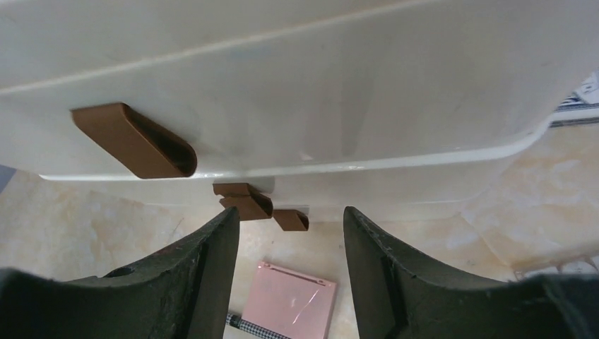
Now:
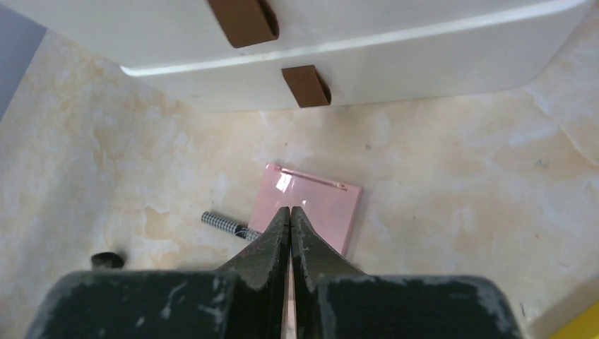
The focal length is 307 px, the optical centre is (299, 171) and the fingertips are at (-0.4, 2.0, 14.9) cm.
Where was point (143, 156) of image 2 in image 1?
[140, 248]
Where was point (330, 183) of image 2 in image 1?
[311, 279]
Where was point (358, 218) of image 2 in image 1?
[335, 309]
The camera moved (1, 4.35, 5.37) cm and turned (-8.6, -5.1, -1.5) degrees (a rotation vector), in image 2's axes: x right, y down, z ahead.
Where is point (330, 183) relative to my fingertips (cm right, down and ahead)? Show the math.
Same point in image 1: (311, 279)
Lens distortion: small
Corrected for the turn = (311, 279) rotated by (8.6, 5.1, 1.5) degrees = (335, 231)
Parallax in y = 231 - 183 = 48 px
Pixels from centre = 231 - 171 = 60 px
Depth = (focal length * move down - pixels from centre * move ahead) / parallax = (307 * 4.35 - 60 * 5.37) / 48 = (1335.45 - 322.2) / 48 = 1013.25 / 48 = 21.1 cm
Right of the camera = (x - centre x) * depth / focal length = (330 - 299) * 21.1 / 307 = 2.1 cm
Down from the camera = (y - centre y) * depth / focal length = (183 - 171) * 21.1 / 307 = 0.8 cm
Offset = (right, down, depth) - fingertips = (2.1, 0.8, 21.1) - (-0.4, 2.0, 14.9) = (2.5, -1.2, 6.2) cm
Is that point where the fingertips would close? no
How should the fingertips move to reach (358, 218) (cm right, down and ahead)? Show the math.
Same point in image 1: (335, 309)
Lens distortion: small
Corrected for the turn = (335, 309) rotated by (8.6, 5.1, 1.5) degrees = (357, 259)
Parallax in y = 259 - 218 = 41 px
Pixels from centre = 259 - 171 = 88 px
Depth = (focal length * move down - pixels from centre * move ahead) / parallax = (307 * 4.35 - 88 * 5.37) / 41 = (1335.45 - 472.56) / 41 = 862.89 / 41 = 21.0 cm
Right of the camera = (x - centre x) * depth / focal length = (358 - 299) * 21.0 / 307 = 4.0 cm
Down from the camera = (y - centre y) * depth / focal length = (218 - 171) * 21.0 / 307 = 3.2 cm
Offset = (right, down, depth) - fingertips = (4.0, 3.2, 21.0) - (-0.4, 2.0, 14.9) = (4.4, 1.2, 6.1) cm
Is that point where the fingertips would close? no
